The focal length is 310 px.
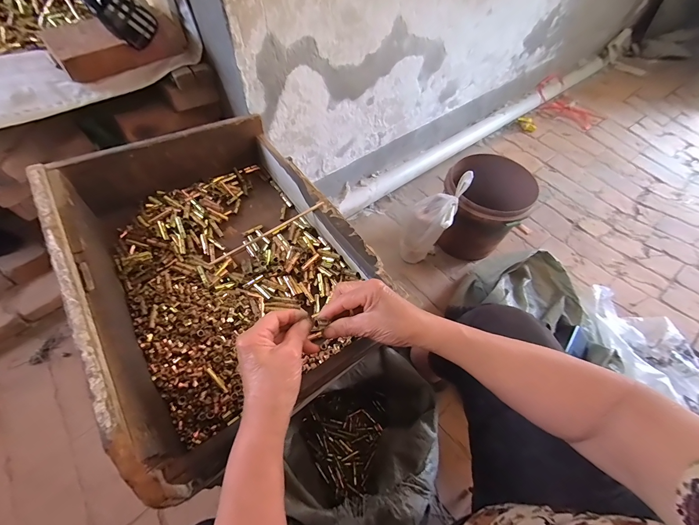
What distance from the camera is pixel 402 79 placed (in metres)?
0.914

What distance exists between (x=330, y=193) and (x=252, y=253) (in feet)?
1.963

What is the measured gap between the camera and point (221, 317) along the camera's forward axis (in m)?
0.454

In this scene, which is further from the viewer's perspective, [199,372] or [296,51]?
[296,51]

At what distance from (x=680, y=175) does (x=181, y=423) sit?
6.864 ft

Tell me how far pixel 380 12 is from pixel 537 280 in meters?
0.750

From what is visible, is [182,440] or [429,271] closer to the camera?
[182,440]

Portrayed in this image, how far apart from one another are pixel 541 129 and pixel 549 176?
0.304 meters

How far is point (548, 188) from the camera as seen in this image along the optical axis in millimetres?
1266

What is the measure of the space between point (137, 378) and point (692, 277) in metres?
1.545

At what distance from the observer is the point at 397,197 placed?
121.5 centimetres

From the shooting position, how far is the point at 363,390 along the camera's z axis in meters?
0.742

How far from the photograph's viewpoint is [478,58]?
108.7 cm

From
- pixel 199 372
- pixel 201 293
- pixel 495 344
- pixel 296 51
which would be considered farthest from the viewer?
pixel 296 51

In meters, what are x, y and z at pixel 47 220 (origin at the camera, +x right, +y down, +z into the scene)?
(-0.380, -0.053, 0.392)

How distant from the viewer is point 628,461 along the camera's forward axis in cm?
29.4

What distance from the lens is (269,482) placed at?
0.275 metres

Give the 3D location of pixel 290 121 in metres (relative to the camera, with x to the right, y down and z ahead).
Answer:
(-0.148, -0.351, 0.776)

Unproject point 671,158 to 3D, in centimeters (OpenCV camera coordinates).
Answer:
(154.5, -49.8, 149.5)

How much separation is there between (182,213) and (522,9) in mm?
1229

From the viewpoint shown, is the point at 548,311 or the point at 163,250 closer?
the point at 163,250

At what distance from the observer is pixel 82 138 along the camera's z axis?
2.360ft

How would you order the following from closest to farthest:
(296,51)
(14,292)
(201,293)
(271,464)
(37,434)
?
(271,464)
(201,293)
(296,51)
(37,434)
(14,292)
